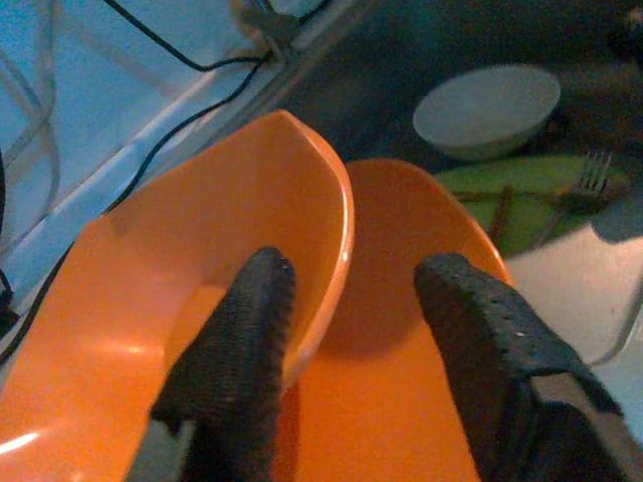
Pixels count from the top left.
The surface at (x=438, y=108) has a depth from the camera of 504 millimeters.
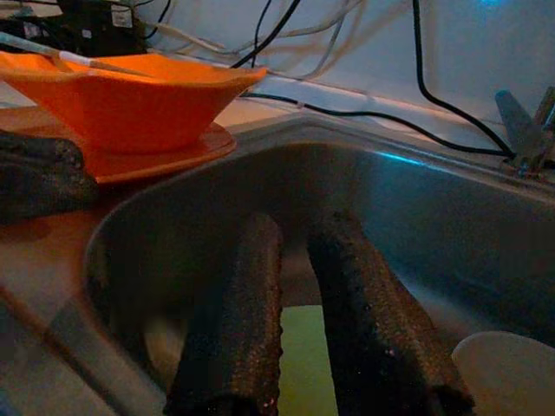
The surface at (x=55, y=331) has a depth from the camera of 122 millimeters.
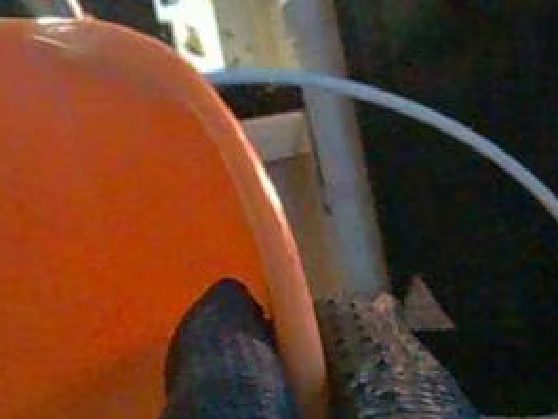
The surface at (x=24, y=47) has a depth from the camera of 148 millimeters.
